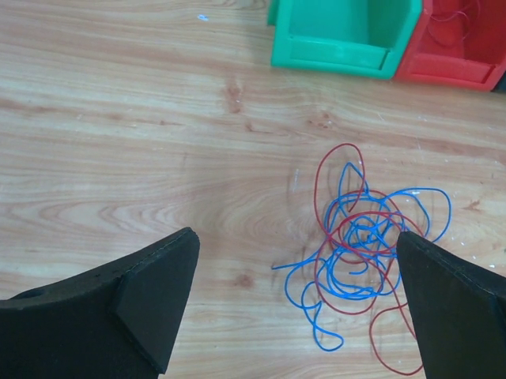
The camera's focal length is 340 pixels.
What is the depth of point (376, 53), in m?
0.312
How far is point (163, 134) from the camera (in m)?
0.299
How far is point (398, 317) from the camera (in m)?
0.345
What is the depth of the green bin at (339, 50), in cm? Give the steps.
True span ≈ 12.0 cm
Edge pixels: (274, 39), (408, 39)
Apparent span = 408 - 274 = 134 px
Distance from the camera = focal length * true span / apparent span = 340 * 12.0 / 134 = 30.4 cm
